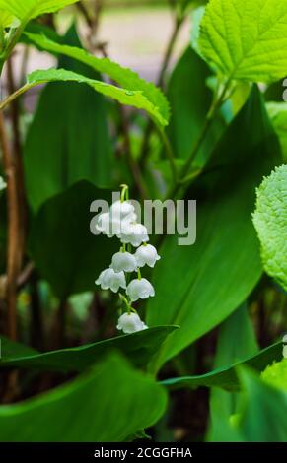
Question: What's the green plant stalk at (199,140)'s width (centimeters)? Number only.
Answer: 0.2

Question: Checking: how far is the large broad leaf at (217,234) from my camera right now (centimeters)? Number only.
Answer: 37.3

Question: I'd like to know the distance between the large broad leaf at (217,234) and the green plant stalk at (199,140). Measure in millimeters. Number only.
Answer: 33

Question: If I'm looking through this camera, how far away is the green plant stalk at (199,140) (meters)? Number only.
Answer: 0.371

